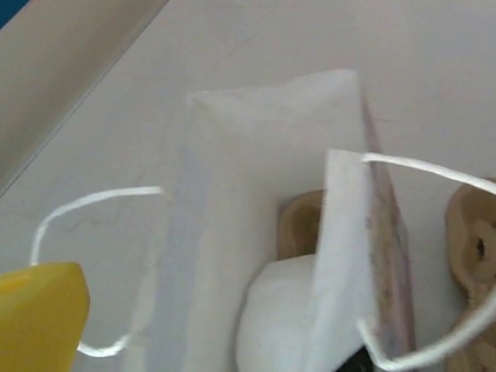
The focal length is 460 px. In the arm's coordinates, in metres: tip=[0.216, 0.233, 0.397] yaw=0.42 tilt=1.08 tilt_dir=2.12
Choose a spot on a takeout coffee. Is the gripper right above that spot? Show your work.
Takeout coffee: pixel (274, 322)
Going straight down, the gripper lands at: (373, 351)
Offset right in the picture ≈ -0.073 m
Offset up in the picture ≈ 0.033 m
Picture right, in the arm's axes = (cos(yaw), sin(yaw)) = (cos(0.42), sin(0.42)) = (0.913, 0.408)
Picture up, in the arm's axes = (-sin(yaw), cos(yaw)) = (-0.408, 0.913)
Move = offset right × picture right + offset up × picture up = -0.073 × (0.913, 0.408) + 0.033 × (-0.408, 0.913) = (-0.080, 0.000) m
New position = tip + move = (0.216, 0.233) + (-0.080, 0.000) = (0.136, 0.233) m
Distance to move = √((-0.080)² + 0.000²) = 0.080 m
Lined up (within 0.02 m)? 0.080 ≥ 0.02, so no
